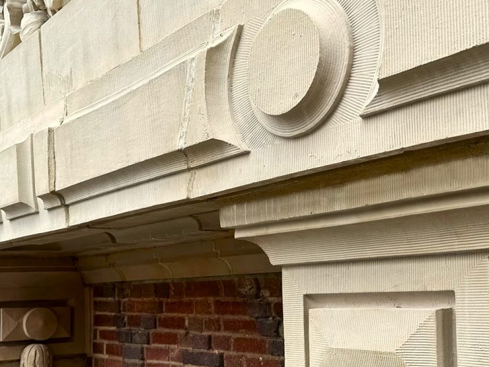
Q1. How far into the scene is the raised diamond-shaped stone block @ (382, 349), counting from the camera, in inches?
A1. About 77.2 inches.

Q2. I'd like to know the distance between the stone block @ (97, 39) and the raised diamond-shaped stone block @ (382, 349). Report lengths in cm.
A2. About 116.8 centimetres.

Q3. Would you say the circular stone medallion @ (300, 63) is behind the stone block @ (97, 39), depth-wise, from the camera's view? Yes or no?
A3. No.

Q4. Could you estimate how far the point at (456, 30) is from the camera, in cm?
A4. About 174.2 centimetres.

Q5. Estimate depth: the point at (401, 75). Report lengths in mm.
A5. About 1805 millimetres.

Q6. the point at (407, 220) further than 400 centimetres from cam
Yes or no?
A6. No.

